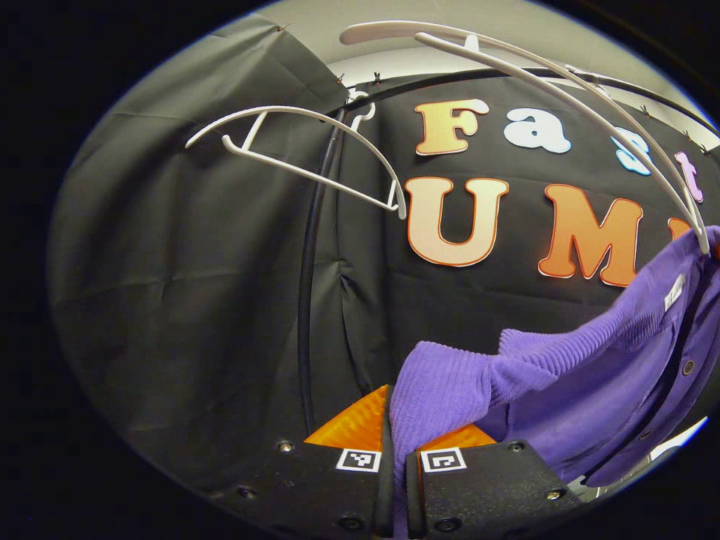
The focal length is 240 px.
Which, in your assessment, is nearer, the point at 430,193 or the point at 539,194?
the point at 539,194

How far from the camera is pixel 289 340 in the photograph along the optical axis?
67.1 cm

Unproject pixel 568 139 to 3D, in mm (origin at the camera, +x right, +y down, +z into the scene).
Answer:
(619, -486, 419)

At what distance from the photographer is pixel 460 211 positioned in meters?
0.635

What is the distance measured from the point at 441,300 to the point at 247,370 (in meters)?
0.593

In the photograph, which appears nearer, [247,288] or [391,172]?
[391,172]

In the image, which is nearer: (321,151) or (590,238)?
(590,238)

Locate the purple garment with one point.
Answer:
(568, 375)

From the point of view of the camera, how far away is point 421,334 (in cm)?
70.5

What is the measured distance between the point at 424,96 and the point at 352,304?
98.0cm

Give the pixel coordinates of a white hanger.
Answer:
(598, 112)

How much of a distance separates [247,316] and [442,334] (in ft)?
1.810

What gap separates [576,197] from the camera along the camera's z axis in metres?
0.431

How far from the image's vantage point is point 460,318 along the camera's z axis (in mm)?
636

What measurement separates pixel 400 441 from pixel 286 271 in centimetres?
64.5

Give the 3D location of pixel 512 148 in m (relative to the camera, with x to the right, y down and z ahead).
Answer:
(0.444, -0.434, 0.536)

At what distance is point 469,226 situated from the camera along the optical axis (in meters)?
0.620

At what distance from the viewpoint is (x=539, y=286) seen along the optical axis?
1.661ft

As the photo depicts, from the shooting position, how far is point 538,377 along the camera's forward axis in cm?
8.9
